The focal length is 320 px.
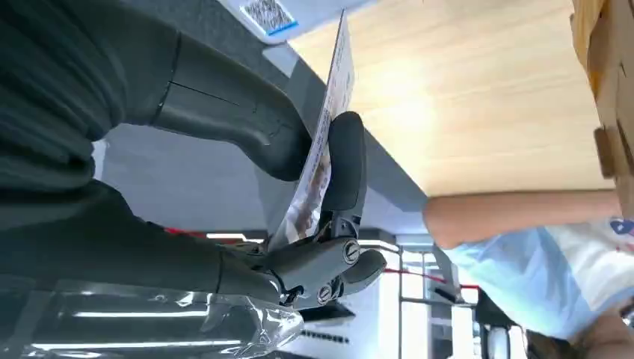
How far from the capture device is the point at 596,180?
45.9 cm

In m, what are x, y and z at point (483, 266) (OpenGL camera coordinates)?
(0.295, -0.151, -0.573)

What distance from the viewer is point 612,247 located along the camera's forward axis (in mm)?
554

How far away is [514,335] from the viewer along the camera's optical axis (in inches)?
57.82

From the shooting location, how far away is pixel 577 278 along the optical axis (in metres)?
0.581

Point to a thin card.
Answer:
[324, 146]

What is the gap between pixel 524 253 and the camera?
1.851 feet

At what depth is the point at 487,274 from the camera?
58.1 cm

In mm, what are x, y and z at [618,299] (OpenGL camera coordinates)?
(550, -215, -586)

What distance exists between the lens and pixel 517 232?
56.0 centimetres

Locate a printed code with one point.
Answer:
(263, 11)

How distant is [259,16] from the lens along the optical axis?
17.9 centimetres
